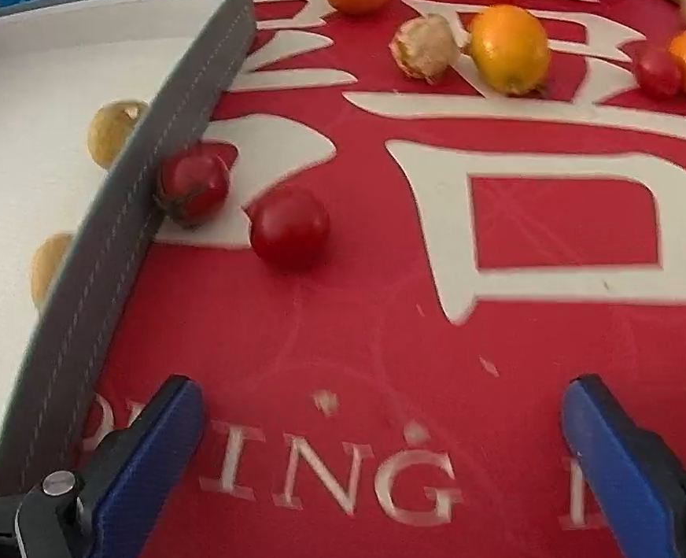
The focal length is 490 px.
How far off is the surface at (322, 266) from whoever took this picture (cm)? about 14.1 cm
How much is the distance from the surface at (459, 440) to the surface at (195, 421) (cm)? about 6.5 cm
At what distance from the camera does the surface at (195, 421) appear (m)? about 0.112 m
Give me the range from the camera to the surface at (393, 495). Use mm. about 108 mm
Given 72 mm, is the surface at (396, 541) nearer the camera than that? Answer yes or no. no
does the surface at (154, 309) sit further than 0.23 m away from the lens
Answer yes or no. no
